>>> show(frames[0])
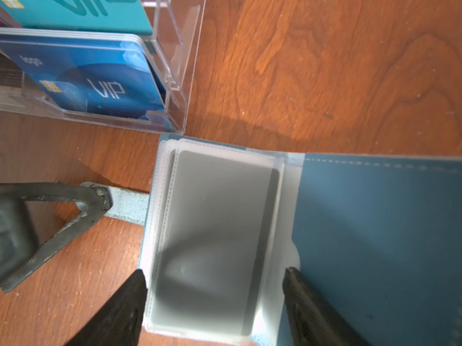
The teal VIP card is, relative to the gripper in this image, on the left.
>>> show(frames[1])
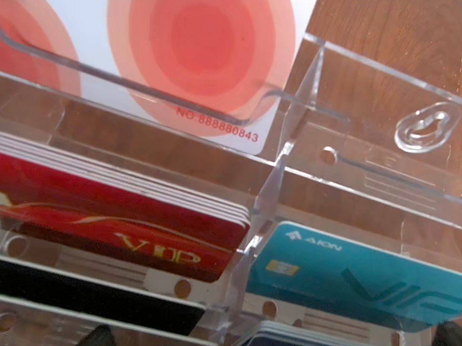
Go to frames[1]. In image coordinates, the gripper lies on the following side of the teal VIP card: left.
